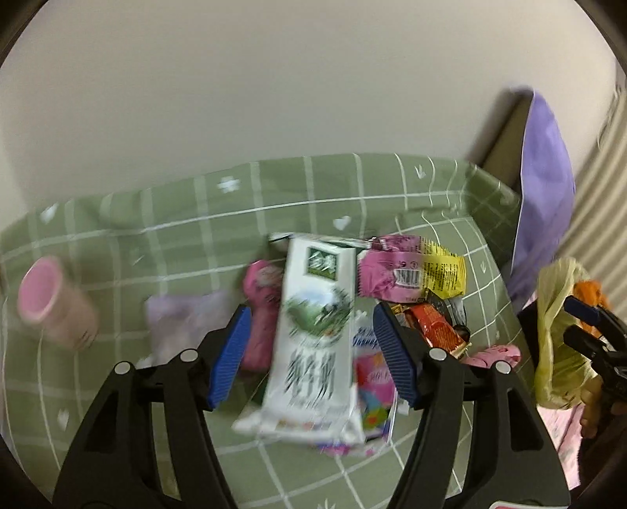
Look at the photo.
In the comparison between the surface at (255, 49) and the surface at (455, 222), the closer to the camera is the surface at (255, 49).
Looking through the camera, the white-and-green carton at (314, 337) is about 15.2 cm away.
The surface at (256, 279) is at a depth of 20.1 cm.
